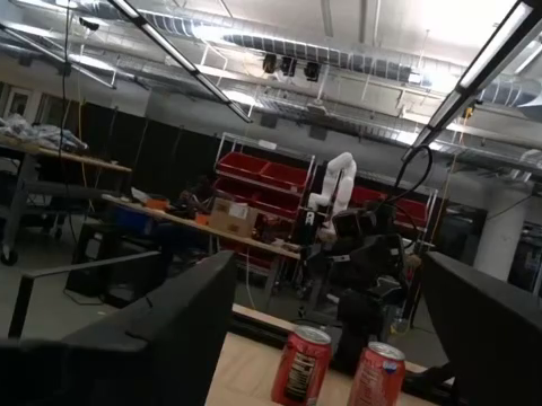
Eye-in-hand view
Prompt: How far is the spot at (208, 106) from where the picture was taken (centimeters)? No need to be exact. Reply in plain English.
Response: In camera coordinates, the spot at (208, 106) has a depth of 348 cm.

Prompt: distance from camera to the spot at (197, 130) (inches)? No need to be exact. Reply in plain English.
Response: Looking through the camera, the spot at (197, 130) is about 136 in away.

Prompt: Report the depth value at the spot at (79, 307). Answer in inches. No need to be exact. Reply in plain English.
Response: The spot at (79, 307) has a depth from the camera of 85 in.

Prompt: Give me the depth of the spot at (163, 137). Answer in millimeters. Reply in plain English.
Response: The camera is separated from the spot at (163, 137) by 3383 mm.

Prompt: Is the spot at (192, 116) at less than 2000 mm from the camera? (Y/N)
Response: N

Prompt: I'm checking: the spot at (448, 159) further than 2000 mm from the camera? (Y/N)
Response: Y

